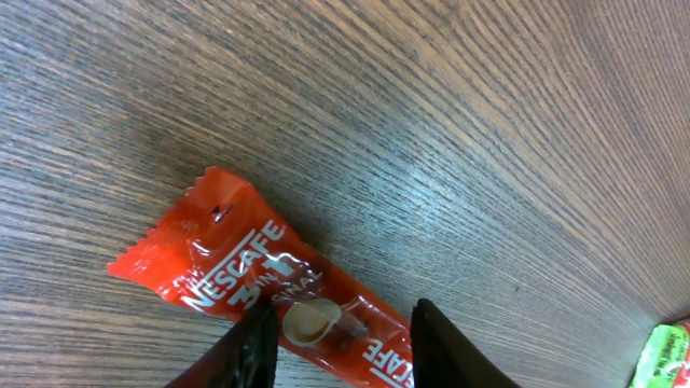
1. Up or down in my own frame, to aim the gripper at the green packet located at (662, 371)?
down
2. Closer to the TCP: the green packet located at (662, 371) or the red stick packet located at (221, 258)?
red stick packet
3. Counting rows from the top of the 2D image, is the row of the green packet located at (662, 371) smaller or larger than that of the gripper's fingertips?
larger
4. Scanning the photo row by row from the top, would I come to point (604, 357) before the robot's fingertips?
no
